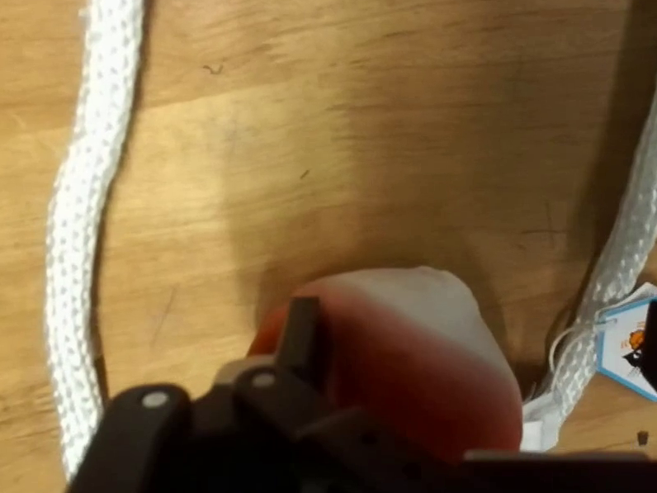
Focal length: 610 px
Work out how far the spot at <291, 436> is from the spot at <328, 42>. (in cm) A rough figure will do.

Approximately 12 centimeters.

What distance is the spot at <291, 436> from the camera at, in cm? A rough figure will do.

It's about 10 centimeters away.

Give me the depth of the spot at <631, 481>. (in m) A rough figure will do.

Estimated at 0.09 meters.

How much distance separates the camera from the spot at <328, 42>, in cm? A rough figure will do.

Somewhere near 18 centimeters.

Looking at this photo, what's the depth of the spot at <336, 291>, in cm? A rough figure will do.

Estimated at 16 centimeters.

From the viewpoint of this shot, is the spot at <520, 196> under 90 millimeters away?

no

